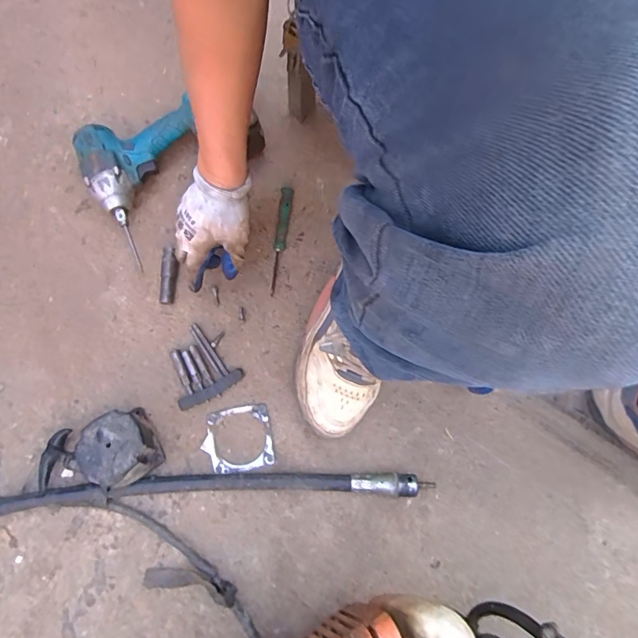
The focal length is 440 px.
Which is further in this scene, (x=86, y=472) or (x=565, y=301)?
(x=86, y=472)

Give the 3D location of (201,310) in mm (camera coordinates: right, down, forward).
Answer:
(-162, -11, 605)

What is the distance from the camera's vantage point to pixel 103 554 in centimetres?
54.7

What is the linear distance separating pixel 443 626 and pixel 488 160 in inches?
16.67

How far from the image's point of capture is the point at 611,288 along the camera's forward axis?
4.18 inches

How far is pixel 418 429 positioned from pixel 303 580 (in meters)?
0.24

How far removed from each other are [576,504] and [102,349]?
662 millimetres

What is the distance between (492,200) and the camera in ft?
0.40

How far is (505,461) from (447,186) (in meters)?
0.55

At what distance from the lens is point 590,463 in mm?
594

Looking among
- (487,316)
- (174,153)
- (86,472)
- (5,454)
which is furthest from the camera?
(174,153)

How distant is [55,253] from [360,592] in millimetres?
607

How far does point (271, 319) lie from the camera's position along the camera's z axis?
60.9 centimetres

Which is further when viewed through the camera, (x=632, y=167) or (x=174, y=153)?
(x=174, y=153)

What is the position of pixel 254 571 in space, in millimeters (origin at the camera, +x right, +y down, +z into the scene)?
(-80, 317, 549)

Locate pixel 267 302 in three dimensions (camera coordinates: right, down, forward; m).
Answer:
(-0.071, -0.022, 0.610)

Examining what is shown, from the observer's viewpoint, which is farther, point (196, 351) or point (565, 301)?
point (196, 351)

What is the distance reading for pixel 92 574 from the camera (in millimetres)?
542

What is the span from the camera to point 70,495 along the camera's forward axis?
1.757ft

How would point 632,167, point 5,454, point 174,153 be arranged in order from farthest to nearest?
point 174,153
point 5,454
point 632,167

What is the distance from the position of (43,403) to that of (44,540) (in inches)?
6.71

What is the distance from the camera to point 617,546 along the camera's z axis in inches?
22.34

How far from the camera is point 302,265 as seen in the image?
0.63 metres
